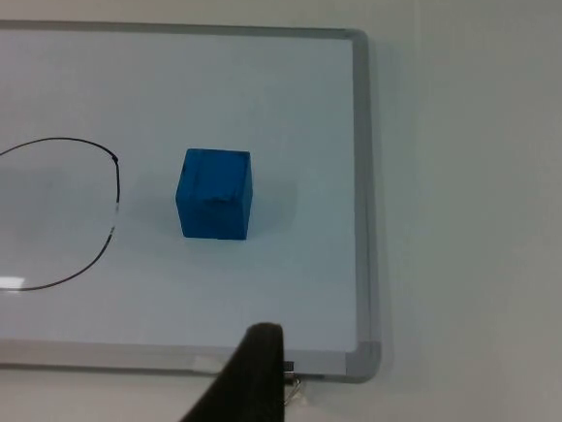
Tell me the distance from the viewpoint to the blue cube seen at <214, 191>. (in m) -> 0.427 metres or so.
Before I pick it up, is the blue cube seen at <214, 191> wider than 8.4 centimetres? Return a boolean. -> False
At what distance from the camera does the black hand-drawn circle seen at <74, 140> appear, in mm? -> Roughly 534 millimetres from the viewpoint.
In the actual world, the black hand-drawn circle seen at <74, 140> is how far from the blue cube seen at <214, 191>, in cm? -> About 18.5 centimetres.
